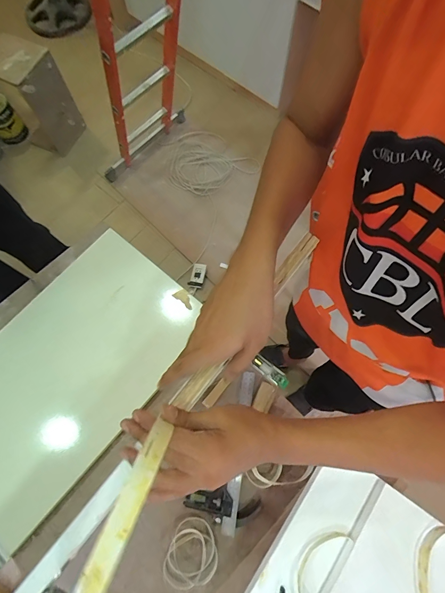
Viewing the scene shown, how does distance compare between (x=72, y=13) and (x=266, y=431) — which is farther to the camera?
(x=72, y=13)

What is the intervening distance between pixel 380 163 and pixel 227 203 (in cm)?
148.3

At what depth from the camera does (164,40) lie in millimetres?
1178

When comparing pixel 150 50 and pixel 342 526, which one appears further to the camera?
pixel 150 50

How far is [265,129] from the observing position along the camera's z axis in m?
2.06

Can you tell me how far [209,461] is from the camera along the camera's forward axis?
309 mm

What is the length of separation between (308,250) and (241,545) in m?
0.59

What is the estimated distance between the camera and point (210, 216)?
5.459 feet

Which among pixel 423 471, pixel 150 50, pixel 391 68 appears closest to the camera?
pixel 391 68

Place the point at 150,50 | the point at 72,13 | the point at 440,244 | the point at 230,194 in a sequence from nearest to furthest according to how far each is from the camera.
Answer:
the point at 440,244, the point at 150,50, the point at 72,13, the point at 230,194

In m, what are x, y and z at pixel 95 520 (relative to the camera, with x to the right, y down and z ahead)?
(-0.129, 0.227, 0.327)

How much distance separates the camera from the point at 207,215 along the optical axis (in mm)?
1667

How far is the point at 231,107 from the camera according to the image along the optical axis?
75.40 inches

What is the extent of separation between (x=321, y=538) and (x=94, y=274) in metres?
0.70

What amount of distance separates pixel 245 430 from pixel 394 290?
219 mm

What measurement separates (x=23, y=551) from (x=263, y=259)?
0.74 m

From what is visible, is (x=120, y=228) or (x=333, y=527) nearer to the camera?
(x=333, y=527)

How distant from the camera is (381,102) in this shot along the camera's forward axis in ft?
0.78

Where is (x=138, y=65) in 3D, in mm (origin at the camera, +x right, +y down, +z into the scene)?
(-292, -797, 1115)

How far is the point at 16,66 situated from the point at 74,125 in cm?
57.4

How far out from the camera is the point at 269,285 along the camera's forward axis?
1.096 feet

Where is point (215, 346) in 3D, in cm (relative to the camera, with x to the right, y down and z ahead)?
(-0.7, 5.2, 33.9)

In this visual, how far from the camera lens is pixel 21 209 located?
135.6 centimetres
